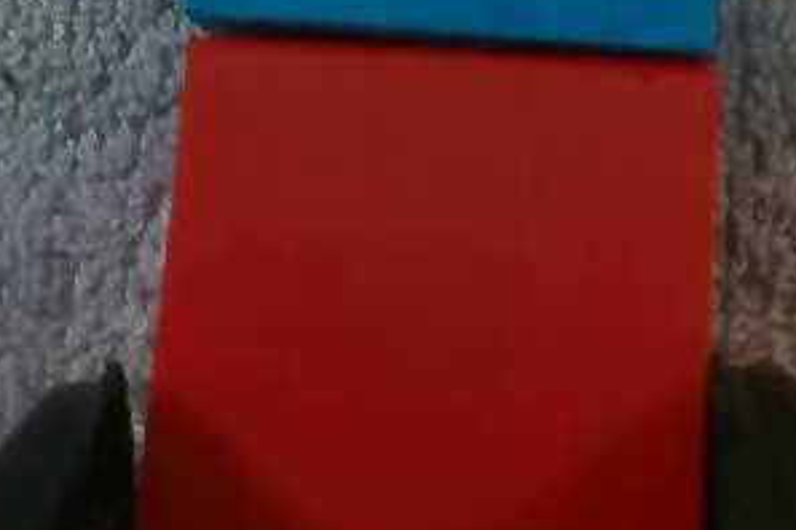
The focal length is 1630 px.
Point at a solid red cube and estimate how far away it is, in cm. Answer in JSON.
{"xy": [427, 378], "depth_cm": 11.5}
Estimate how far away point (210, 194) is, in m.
0.120
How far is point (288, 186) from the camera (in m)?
0.120
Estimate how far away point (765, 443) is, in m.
0.098
